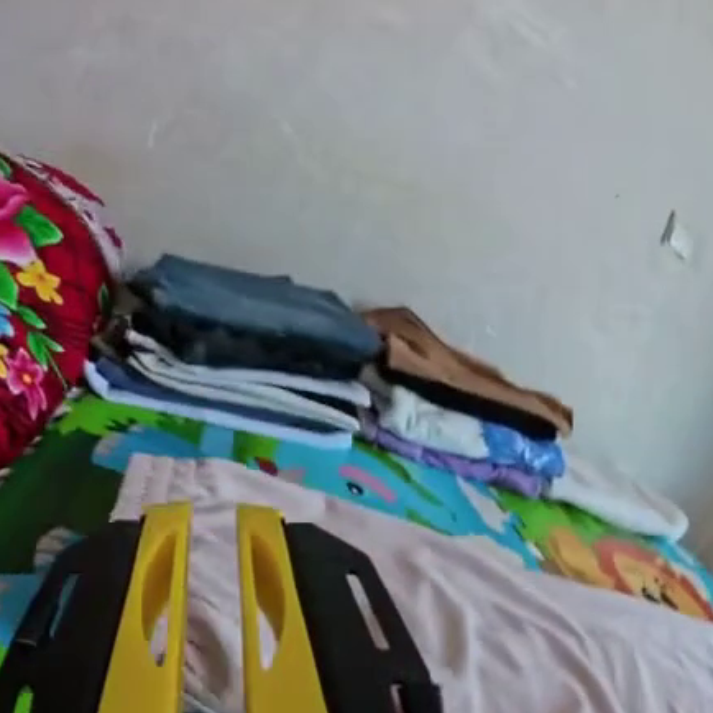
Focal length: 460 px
sensor-to-pixel (x=455, y=240) distance:
111.5 cm
pixel (x=316, y=419) observed depth:
69.1 cm
pixel (x=56, y=434) camera range:
45.6 cm
